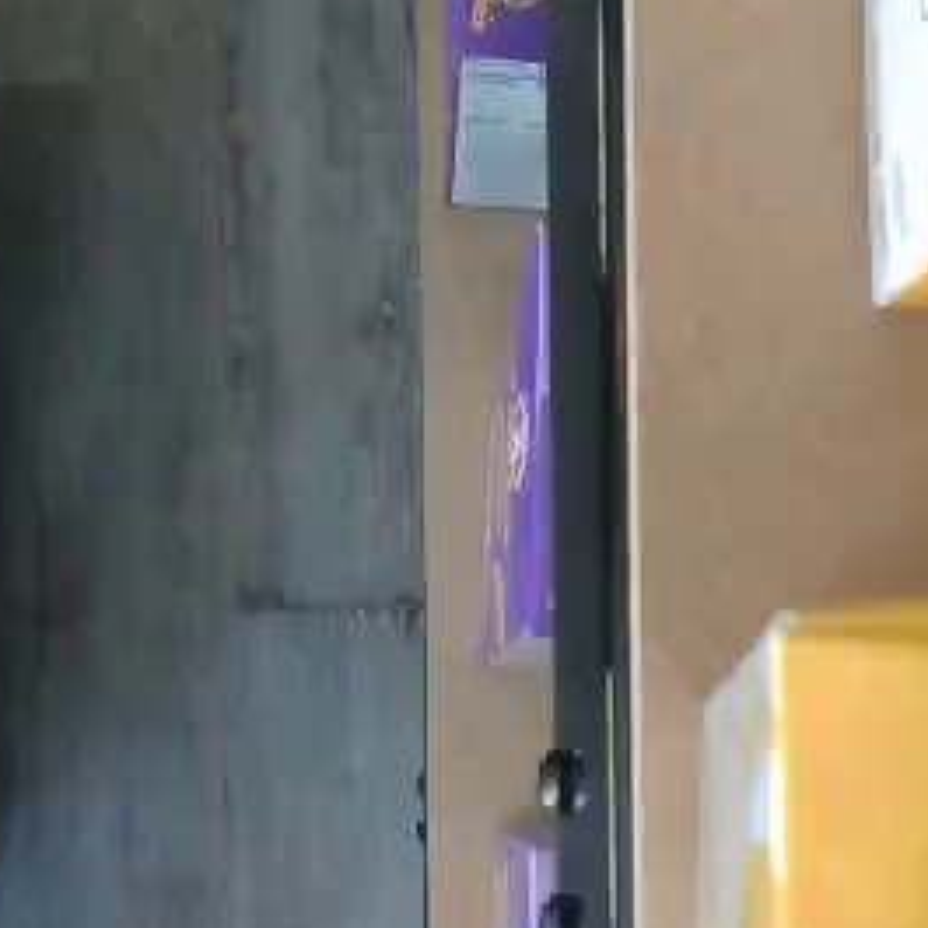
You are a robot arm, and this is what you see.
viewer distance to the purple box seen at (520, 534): 75.0 cm
